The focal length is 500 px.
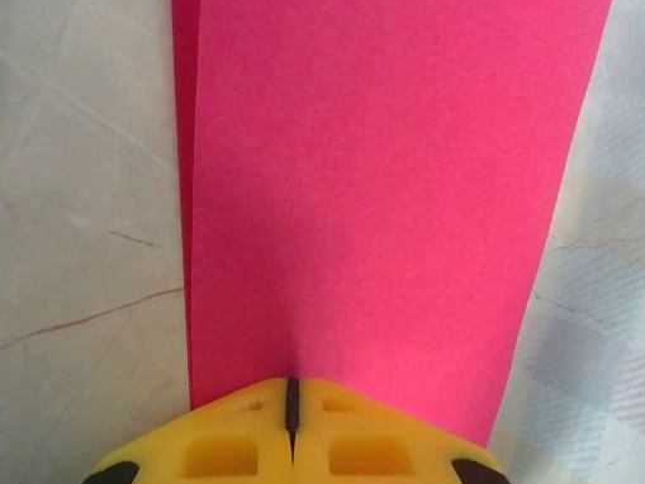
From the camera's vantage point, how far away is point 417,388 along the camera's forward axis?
0.119 m

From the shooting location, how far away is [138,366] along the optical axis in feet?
0.226

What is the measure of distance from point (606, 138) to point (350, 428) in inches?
5.13

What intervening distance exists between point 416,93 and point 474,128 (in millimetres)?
20

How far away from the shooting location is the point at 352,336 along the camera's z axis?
0.096 m

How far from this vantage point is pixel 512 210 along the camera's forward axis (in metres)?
0.120

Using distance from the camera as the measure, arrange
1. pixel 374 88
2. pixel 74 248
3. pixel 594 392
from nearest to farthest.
pixel 74 248 < pixel 374 88 < pixel 594 392

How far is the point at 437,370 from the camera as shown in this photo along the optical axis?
0.398 feet

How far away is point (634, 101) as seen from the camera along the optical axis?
0.532ft

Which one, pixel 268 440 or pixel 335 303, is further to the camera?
pixel 335 303

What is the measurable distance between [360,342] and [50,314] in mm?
58

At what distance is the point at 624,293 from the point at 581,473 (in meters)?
0.096

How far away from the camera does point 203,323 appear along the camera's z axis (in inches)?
2.90

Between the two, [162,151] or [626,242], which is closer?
[162,151]

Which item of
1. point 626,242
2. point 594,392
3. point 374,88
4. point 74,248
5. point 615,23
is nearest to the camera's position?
point 74,248

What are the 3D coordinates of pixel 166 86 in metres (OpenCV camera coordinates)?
(-0.019, -0.019, 0.060)

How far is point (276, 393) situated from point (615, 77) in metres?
0.134

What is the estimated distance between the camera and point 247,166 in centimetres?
6.9

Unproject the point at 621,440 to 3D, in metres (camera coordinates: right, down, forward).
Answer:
(0.162, 0.108, 0.286)

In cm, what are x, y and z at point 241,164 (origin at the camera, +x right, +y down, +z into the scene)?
(-1.1, -1.1, 6.9)

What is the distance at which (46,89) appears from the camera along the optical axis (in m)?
0.051

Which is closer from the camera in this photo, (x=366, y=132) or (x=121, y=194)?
(x=121, y=194)
